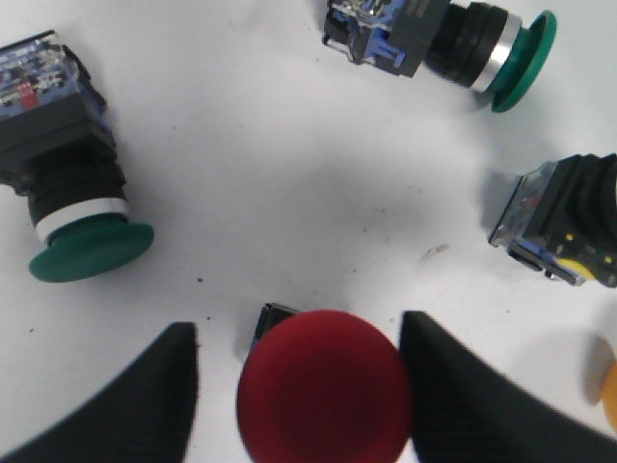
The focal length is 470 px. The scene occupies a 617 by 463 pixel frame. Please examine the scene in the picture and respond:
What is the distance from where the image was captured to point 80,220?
15.2 cm

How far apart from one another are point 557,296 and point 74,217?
7.14 inches

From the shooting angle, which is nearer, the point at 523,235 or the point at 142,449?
the point at 142,449

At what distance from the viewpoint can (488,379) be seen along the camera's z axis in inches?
3.17

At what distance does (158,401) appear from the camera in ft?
0.27

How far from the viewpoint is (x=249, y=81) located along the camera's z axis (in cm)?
19.3

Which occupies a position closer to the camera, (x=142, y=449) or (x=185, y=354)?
(x=142, y=449)

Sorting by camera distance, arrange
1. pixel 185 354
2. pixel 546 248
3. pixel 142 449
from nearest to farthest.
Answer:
1. pixel 142 449
2. pixel 185 354
3. pixel 546 248

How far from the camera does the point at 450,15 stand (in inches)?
6.79

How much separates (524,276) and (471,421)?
13.4cm

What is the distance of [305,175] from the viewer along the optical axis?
19.0cm

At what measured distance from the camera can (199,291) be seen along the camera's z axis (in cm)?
18.1

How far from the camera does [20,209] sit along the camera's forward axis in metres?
0.18

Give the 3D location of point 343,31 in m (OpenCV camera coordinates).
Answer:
(0.013, -0.067, 0.179)

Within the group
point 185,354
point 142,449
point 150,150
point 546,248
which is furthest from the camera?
point 150,150

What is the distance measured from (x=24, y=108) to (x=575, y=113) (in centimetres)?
21.1

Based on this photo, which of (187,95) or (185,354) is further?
(187,95)

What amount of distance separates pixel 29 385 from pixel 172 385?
4.53 inches

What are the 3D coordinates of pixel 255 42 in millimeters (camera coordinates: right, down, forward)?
(-22, -69, 195)

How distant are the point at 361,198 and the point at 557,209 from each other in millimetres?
70

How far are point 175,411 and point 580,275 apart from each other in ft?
0.47

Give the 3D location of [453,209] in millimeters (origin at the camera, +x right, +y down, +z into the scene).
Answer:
(59, 0, 193)

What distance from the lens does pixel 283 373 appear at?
91 mm
